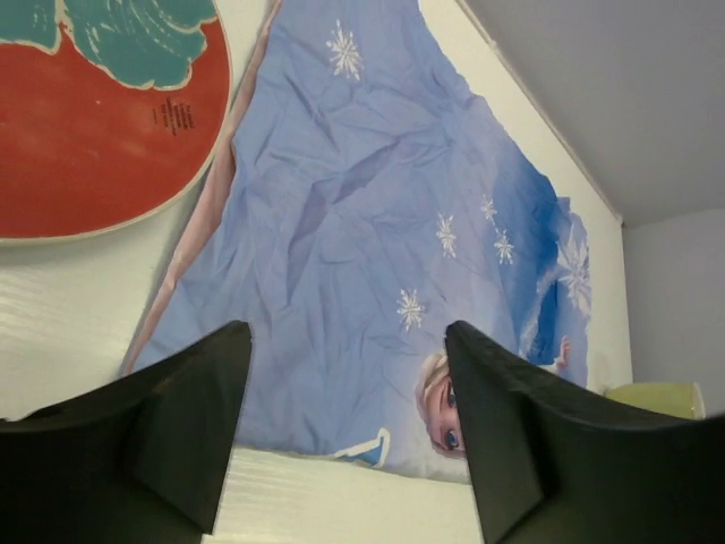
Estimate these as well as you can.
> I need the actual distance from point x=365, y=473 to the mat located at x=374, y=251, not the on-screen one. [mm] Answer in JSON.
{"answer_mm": 155}
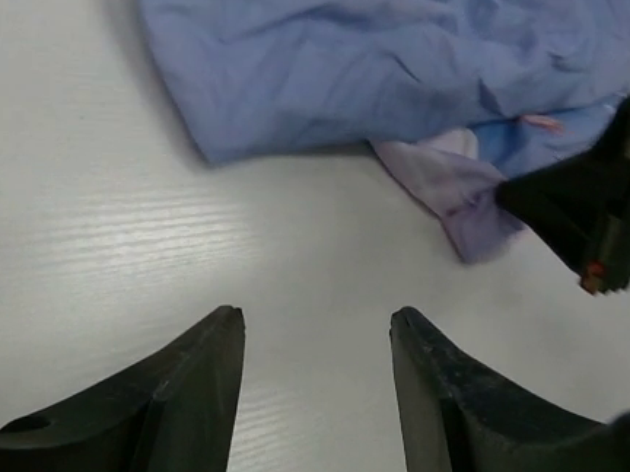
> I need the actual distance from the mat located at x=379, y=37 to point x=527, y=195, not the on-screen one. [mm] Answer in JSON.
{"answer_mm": 124}
